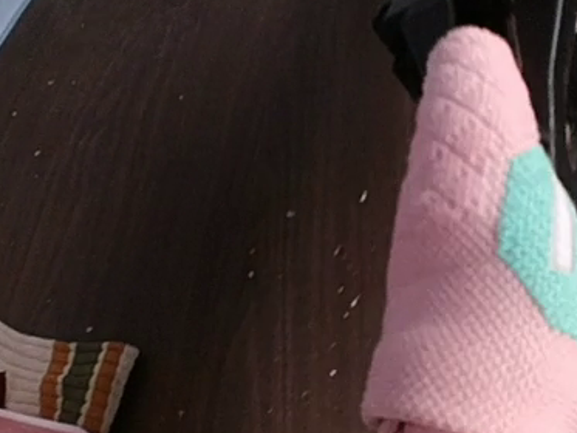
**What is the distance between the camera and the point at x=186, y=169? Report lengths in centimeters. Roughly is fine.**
51 cm

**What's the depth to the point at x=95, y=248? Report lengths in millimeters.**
469 mm

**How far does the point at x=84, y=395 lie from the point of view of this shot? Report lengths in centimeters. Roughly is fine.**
38 cm

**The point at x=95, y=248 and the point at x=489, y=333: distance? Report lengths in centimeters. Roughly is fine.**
45 cm

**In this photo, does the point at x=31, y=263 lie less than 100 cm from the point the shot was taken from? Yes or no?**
yes

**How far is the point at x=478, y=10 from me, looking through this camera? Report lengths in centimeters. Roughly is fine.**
15 cm

